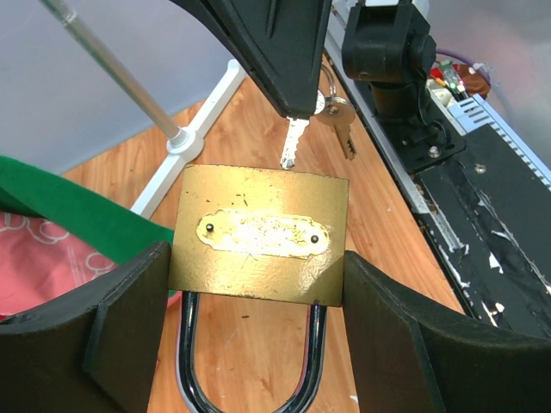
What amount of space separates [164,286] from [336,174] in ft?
1.226

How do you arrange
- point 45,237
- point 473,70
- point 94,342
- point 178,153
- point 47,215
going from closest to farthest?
point 94,342 < point 47,215 < point 45,237 < point 473,70 < point 178,153

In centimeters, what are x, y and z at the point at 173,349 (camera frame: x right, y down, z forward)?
(-12.5, 17.5, 44.6)

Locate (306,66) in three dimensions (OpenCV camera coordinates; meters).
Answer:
(0.013, -0.059, 0.158)

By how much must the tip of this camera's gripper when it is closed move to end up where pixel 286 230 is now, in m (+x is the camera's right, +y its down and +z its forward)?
(0.012, -0.011, -0.010)

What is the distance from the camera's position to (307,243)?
5.46 inches

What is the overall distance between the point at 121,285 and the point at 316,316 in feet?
0.237

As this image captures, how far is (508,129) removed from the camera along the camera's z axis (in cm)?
42.3

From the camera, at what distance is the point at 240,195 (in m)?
0.141

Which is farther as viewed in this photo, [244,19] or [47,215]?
[47,215]

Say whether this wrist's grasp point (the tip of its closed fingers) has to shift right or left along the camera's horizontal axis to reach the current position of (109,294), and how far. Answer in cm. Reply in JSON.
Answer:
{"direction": "left", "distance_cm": 3.3}

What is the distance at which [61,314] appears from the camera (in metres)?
0.075

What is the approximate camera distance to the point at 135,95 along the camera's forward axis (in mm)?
508

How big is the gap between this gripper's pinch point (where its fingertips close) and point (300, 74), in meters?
0.078

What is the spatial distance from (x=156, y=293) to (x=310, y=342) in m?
0.059

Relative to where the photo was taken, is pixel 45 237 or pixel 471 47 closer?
pixel 45 237

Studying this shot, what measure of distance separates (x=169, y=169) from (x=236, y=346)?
304mm

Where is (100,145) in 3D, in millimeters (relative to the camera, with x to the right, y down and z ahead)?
(-384, -133, 794)

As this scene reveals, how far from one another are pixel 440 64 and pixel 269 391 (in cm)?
45.0

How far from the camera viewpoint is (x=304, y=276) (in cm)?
13.6

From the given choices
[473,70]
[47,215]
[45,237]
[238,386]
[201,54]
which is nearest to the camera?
[47,215]

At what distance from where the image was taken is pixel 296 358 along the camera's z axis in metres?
0.380

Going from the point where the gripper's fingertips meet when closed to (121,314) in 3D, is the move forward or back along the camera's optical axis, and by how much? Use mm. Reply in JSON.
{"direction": "back", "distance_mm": 57}

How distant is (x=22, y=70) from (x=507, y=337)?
79.6 cm

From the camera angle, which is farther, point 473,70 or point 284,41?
point 473,70

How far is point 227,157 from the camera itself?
0.576m

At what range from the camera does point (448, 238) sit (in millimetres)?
388
